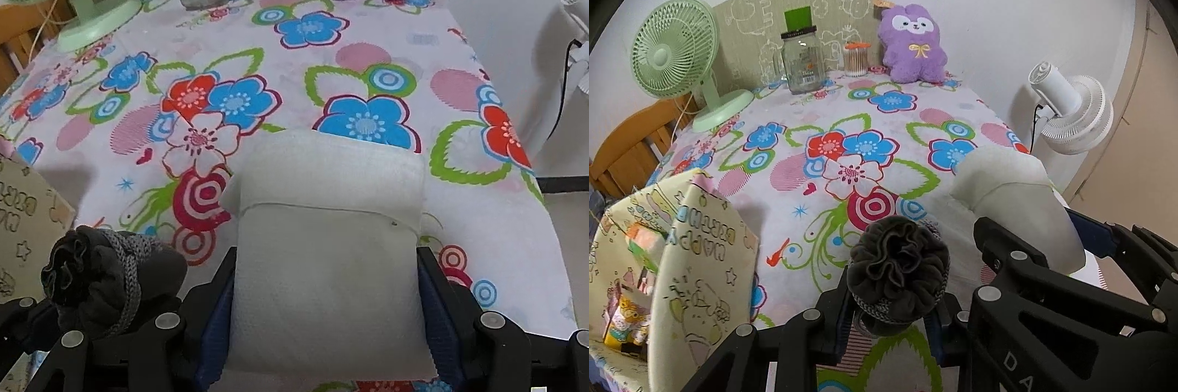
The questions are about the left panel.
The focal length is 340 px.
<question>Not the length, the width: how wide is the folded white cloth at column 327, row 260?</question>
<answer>5.6 centimeters or so.</answer>
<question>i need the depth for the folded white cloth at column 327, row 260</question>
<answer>Its depth is about 9.8 centimeters.</answer>
